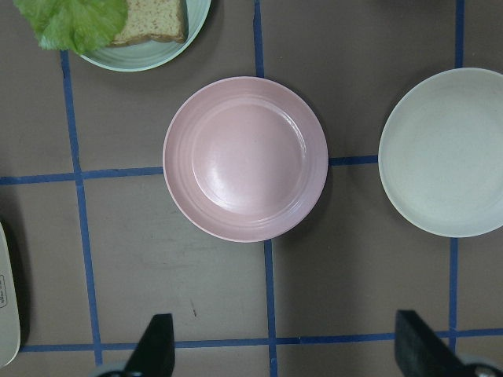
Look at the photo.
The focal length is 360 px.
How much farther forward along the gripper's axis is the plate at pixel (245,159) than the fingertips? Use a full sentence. Ignoring sideways offset, the plate at pixel (245,159) is ahead of the fingertips along the tool axis by 12.4 in.
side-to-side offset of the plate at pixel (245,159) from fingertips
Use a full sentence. The left/right displacement of the plate at pixel (245,159) relative to the tool tip is 1.0 in to the left.
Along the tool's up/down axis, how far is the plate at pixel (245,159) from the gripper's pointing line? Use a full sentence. The TCP, moving up or down in the tool frame to center on the plate at pixel (245,159), needs to go 2.4 in up.
